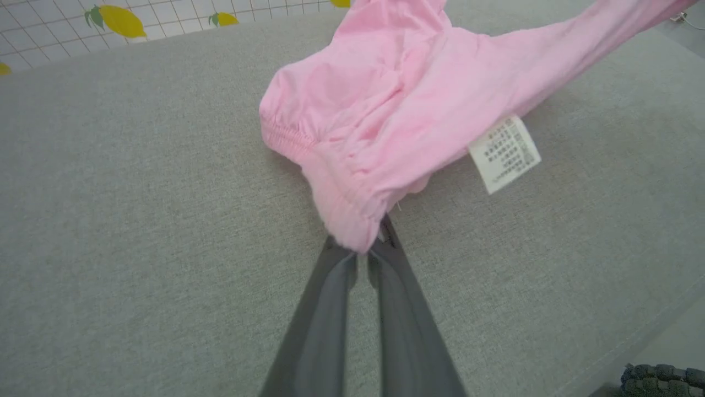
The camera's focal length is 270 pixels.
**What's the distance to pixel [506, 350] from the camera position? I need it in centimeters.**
16.2

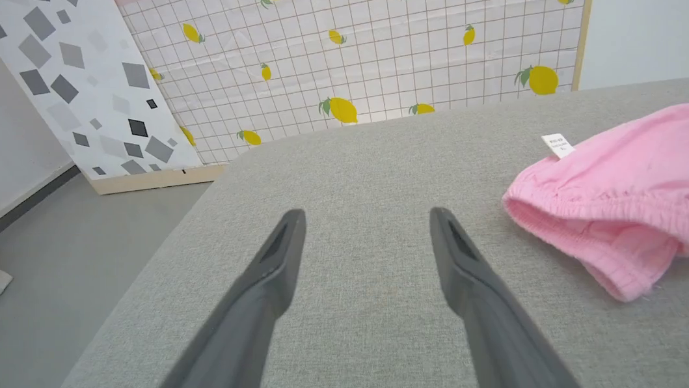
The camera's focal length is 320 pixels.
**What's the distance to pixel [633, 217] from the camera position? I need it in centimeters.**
17.1

